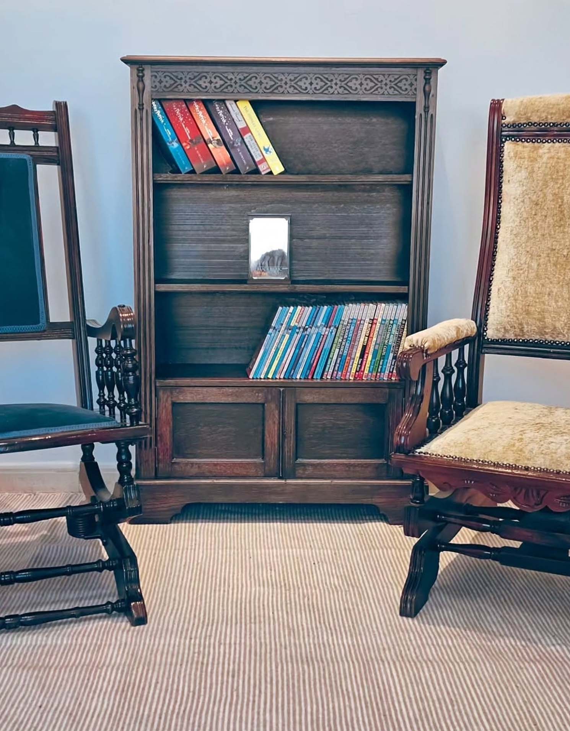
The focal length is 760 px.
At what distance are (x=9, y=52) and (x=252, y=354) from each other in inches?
47.1

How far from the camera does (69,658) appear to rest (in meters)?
1.54

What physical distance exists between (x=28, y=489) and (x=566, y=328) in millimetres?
1763

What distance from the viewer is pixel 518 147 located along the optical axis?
6.18ft

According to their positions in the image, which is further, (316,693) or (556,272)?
(556,272)

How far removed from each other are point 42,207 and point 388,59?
1.14 meters

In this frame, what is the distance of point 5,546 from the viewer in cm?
210

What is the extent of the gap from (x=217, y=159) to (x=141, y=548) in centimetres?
112

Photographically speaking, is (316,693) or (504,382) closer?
(316,693)

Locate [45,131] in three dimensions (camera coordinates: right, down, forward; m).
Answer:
(-0.62, -0.61, 1.98)

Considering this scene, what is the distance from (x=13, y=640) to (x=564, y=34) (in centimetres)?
230

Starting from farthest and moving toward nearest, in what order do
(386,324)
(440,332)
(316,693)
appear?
(386,324), (440,332), (316,693)

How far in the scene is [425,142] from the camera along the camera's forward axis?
215 cm

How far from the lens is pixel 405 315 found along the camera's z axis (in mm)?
2275

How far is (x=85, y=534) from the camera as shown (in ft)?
6.00

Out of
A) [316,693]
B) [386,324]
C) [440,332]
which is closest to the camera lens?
[316,693]

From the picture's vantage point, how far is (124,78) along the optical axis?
92.7 inches

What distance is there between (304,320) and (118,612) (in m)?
0.99

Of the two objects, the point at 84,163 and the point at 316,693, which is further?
the point at 84,163

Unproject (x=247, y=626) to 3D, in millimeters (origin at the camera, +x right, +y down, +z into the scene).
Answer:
(-83, 576, 1676)

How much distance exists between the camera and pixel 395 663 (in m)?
1.53

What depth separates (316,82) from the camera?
214cm

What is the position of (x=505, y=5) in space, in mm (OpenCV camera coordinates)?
(684, -1114, 2350)
